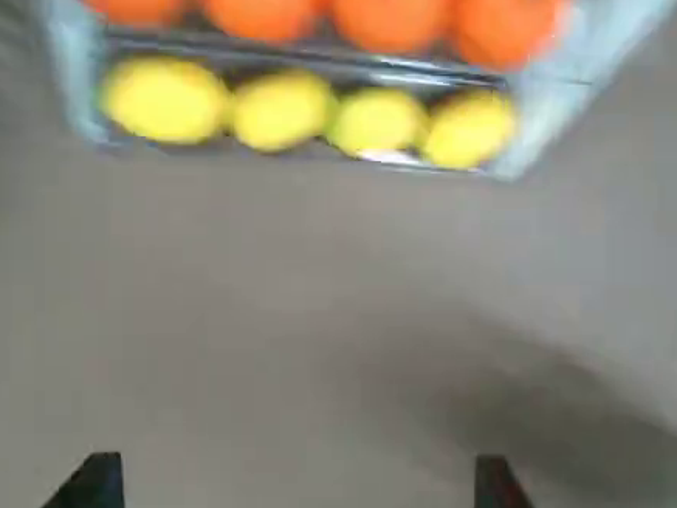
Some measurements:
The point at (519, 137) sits five hundred two millimetres from the camera.
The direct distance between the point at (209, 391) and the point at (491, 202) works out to three hundred twelve millimetres.
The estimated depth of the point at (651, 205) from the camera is five hundred ninety-three millimetres.
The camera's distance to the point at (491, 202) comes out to five hundred fifty-six millimetres.
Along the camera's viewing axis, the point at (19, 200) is four hundred seventy-two millimetres out.
